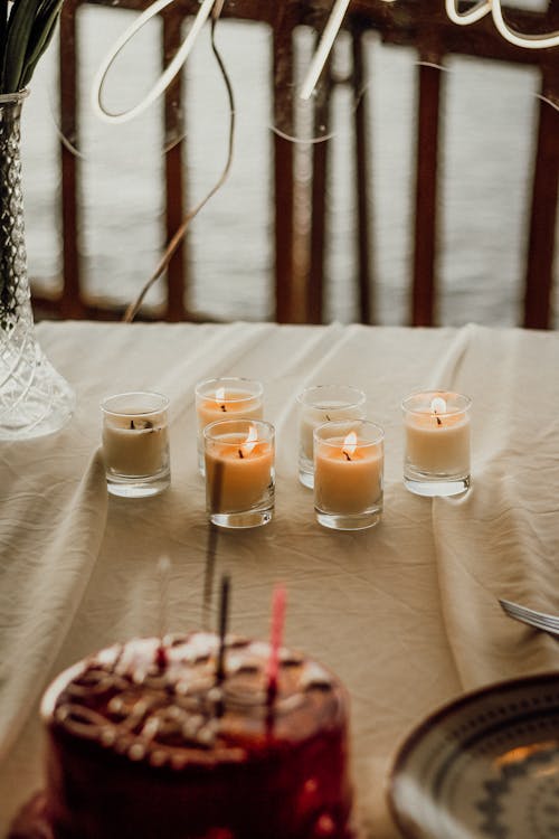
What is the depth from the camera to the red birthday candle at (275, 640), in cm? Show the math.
Edges: (280, 587), (270, 705)
Physical size across the line of sight ≈ 6.1 cm
Apparent size = √((280 - 270)² + (705 - 587)²) = 118 px
Focal length ≈ 1770 px
Depth = focal length · physical size / apparent size = 1770 · 6.1 / 118 = 91.5 cm
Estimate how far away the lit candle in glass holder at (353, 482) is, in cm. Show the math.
Edges: (350, 421), (348, 531)
Physical size across the line of sight ≈ 8.0 cm
Apparent size = √((350 - 348)² + (531 - 421)²) = 110 px
Depth = focal length · physical size / apparent size = 1770 · 8.0 / 110 = 128.7 cm
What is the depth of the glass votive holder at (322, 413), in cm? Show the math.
Edges: (316, 385), (311, 489)
Physical size across the line of sight ≈ 8.2 cm
Apparent size = √((316 - 311)² + (489 - 385)²) = 104 px
Depth = focal length · physical size / apparent size = 1770 · 8.2 / 104 = 139.6 cm
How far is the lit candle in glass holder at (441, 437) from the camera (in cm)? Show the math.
Edges: (437, 390), (437, 497)
Physical size across the line of sight ≈ 8.1 cm
Apparent size = 497 - 390 = 107 px
Depth = focal length · physical size / apparent size = 1770 · 8.1 / 107 = 134.0 cm
